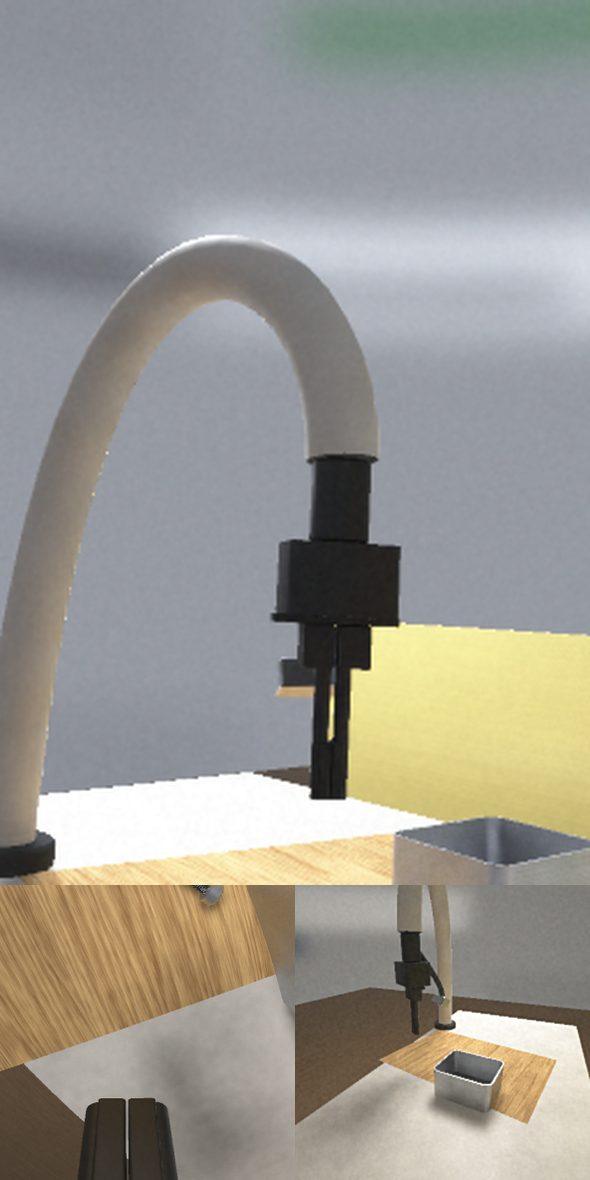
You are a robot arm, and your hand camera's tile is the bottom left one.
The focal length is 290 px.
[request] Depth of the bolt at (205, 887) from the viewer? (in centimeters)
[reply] 13.7 cm
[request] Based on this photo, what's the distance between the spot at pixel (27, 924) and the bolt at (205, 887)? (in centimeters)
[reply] 10.5 cm
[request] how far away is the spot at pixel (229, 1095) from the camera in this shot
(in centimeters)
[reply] 23.7 cm
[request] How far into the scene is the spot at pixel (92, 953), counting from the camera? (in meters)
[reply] 0.164 m
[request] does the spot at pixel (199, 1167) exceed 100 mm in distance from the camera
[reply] yes
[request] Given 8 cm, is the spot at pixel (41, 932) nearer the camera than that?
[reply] no
